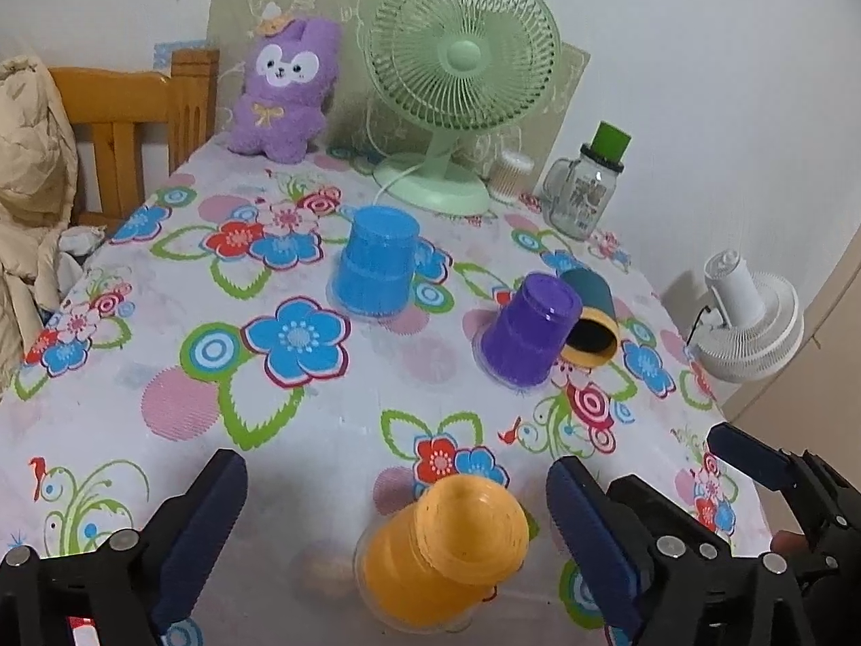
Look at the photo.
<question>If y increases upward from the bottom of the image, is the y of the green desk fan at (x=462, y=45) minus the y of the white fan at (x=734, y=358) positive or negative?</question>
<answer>Positive</answer>
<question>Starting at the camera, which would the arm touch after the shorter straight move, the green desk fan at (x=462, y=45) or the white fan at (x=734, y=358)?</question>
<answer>The green desk fan</answer>
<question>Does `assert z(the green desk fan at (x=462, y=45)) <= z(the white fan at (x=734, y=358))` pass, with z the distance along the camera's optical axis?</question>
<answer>Yes</answer>
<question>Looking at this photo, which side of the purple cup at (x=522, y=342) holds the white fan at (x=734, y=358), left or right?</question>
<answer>Right</answer>
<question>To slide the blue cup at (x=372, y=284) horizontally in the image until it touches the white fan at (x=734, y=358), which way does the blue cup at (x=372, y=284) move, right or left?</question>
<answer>Right</answer>
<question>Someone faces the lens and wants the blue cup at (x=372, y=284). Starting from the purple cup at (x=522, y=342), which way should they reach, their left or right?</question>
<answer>Right</answer>
